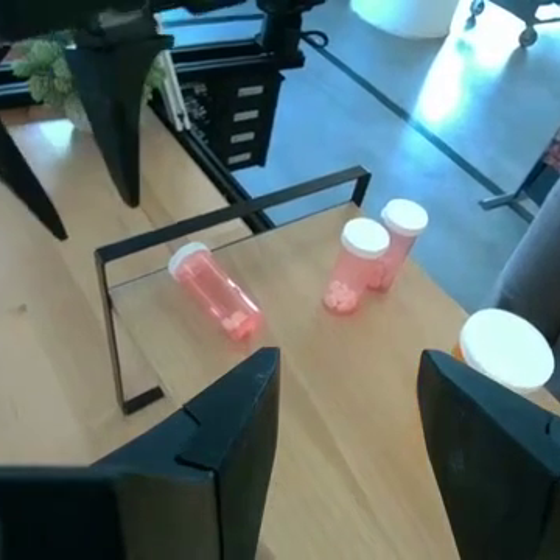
which way does the white cap located at x=504, y=344 move in the image to get to the bottle located at x=366, y=235, up or down? Format: JSON

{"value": "up"}

Which way, left or right, should the white cap located at x=504, y=344 be dragged across the image to reach the bottle located at x=366, y=235? Format: JSON

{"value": "left"}

